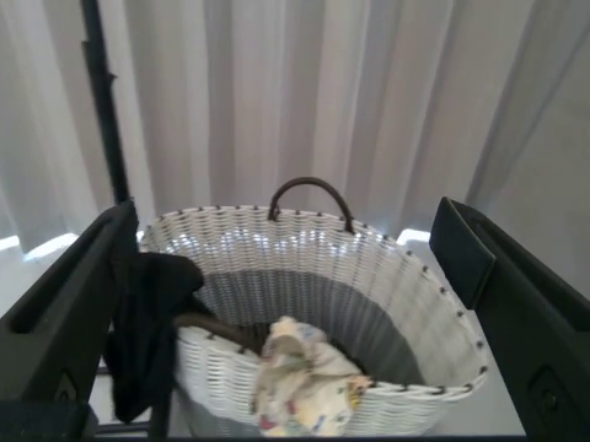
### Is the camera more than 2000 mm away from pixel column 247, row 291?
nope

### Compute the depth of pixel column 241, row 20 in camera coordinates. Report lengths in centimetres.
98.4 cm.

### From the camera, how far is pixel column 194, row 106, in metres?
About 1.071 m.

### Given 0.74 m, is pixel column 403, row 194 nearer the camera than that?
nope

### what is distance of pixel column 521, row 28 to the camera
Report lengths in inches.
About 42.3 in.

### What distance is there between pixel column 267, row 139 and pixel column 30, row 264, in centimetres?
82.5 cm

